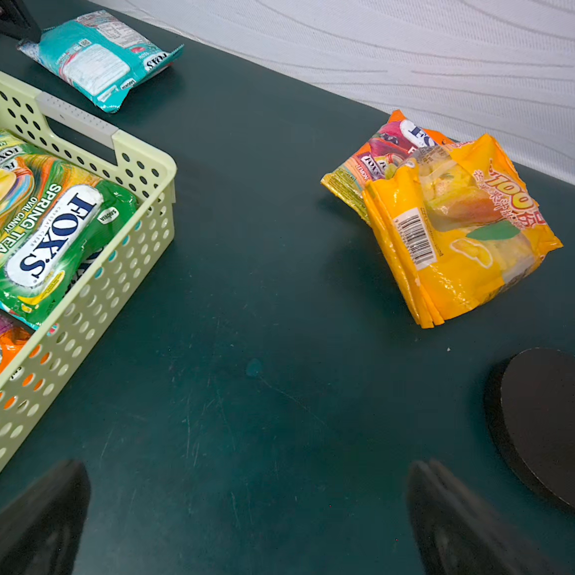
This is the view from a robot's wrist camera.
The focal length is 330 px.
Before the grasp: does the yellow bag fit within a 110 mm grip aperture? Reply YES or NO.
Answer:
NO
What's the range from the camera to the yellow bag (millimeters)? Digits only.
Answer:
304
